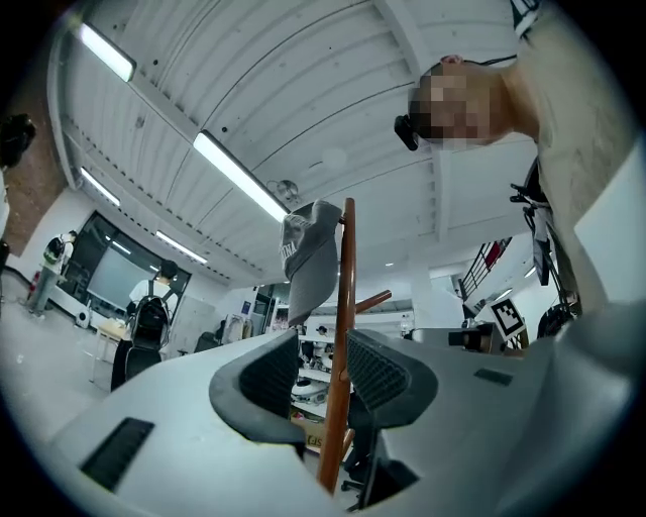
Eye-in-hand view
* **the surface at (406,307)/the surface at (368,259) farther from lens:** surface at (368,259)
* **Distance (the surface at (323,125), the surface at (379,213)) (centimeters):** 123
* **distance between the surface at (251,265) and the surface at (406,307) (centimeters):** 334
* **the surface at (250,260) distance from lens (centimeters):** 330
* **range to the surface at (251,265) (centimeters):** 353
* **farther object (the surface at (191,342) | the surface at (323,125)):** surface at (191,342)
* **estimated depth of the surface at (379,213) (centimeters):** 189
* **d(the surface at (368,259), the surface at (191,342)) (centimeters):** 480
